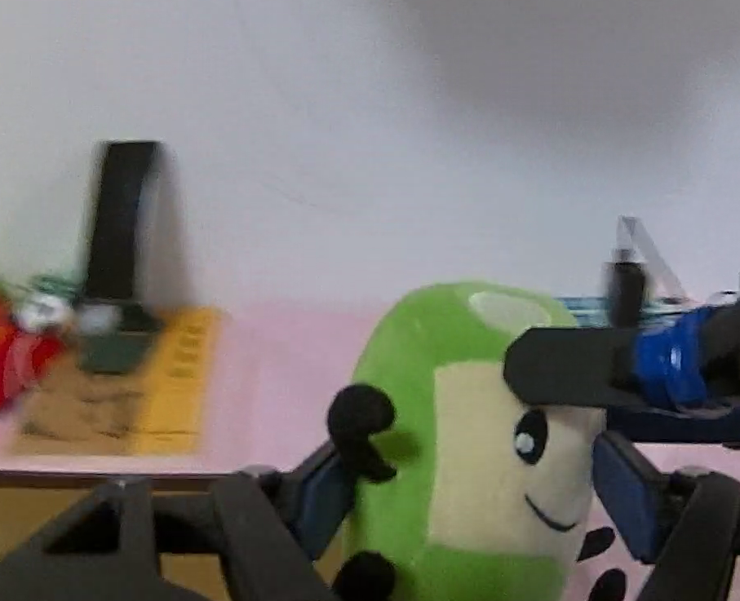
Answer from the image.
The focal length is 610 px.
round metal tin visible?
No

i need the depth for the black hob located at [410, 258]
I can't tell, because I don't see any black hob.

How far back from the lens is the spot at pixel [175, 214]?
~61.6 cm

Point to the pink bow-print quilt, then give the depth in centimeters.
I can't find the pink bow-print quilt in this picture.

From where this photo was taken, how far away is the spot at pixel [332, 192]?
~62.0 cm

